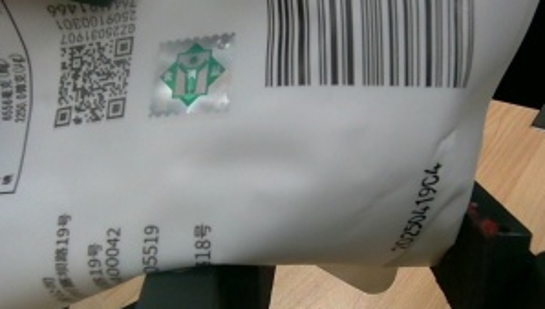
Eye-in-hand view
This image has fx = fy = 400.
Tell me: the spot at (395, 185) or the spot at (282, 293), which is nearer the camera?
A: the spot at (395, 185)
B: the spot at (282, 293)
A
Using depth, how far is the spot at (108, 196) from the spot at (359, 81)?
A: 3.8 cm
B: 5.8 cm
A
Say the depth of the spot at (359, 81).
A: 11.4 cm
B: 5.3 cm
B
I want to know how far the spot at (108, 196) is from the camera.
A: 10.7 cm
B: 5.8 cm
B
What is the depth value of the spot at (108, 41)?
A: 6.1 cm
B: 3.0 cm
A
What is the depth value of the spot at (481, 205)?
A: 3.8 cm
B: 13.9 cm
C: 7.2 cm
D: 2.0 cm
C
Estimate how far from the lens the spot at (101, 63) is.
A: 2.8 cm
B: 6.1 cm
B
